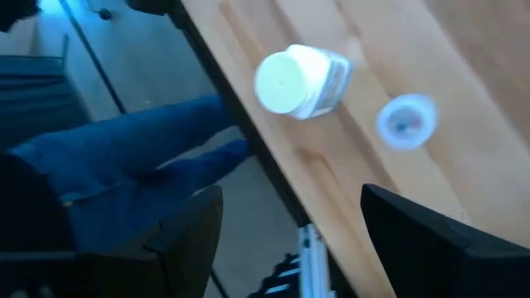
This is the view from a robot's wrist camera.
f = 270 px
The forward offset of the plain white bottle at pixel (304, 74) from the gripper's fingertips along the approach axis is 8 centimeters.
Relative to the end effector, the plain white bottle at pixel (304, 74) falls on the right.
In the tool frame, the up-or-down offset from the tool line to the plain white bottle at pixel (304, 74) is 4 centimeters up.
